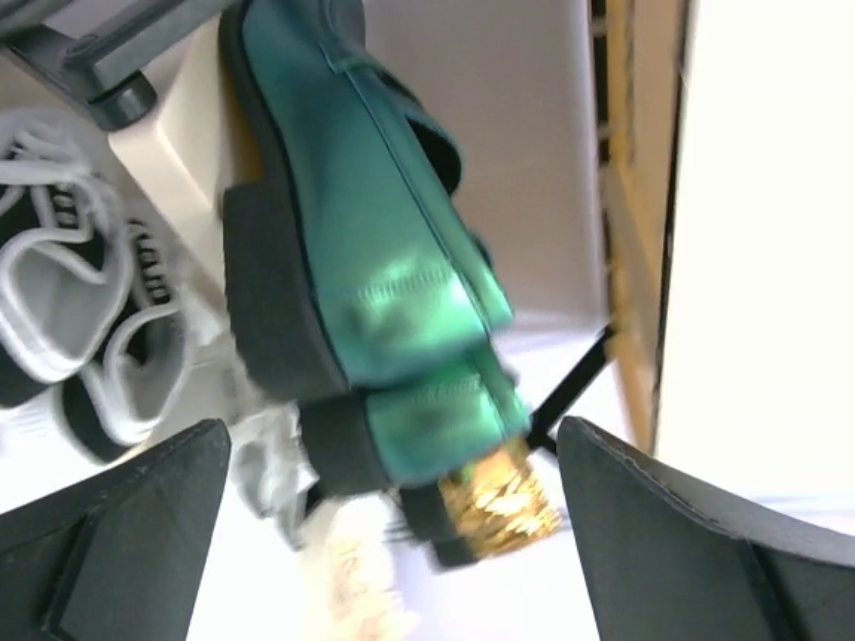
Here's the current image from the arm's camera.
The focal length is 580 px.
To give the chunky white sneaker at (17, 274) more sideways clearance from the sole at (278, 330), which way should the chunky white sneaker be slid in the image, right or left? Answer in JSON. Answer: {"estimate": "left"}
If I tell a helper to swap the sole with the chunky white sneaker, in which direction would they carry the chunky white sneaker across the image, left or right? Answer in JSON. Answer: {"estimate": "right"}
